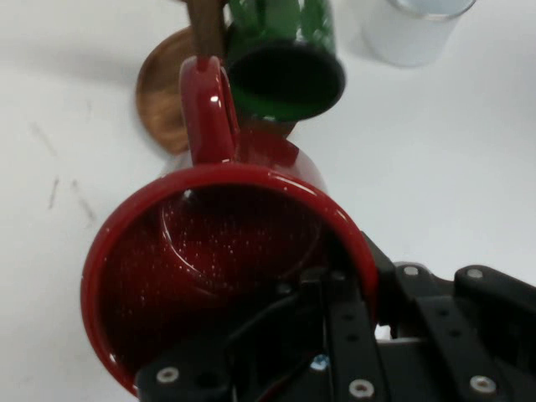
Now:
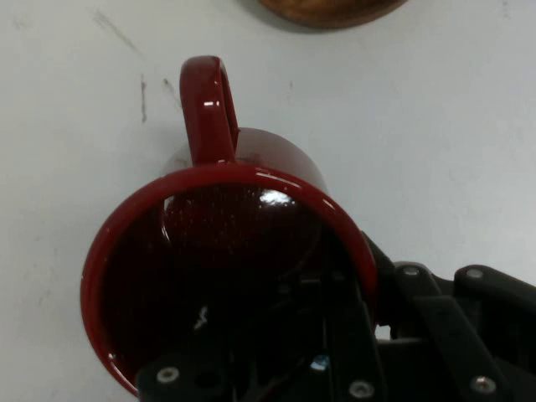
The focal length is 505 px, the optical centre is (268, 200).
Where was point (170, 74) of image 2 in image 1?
[79, 177]
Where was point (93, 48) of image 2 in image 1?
[23, 148]
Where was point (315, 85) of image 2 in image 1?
hidden
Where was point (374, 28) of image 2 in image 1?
hidden
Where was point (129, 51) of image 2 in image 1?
[51, 155]
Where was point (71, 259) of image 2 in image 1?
out of view
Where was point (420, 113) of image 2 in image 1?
hidden
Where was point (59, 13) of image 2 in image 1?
[3, 119]
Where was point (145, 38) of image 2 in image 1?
[66, 149]
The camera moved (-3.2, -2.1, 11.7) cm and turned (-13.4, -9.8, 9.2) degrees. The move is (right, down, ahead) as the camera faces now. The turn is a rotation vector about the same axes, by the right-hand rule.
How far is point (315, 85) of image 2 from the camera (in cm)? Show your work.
In image 1: hidden, so can't triangulate
Estimated depth ~ 32.6 cm
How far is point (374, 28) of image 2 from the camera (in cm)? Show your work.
In image 1: hidden, so can't triangulate
Estimated depth ~ 32.4 cm
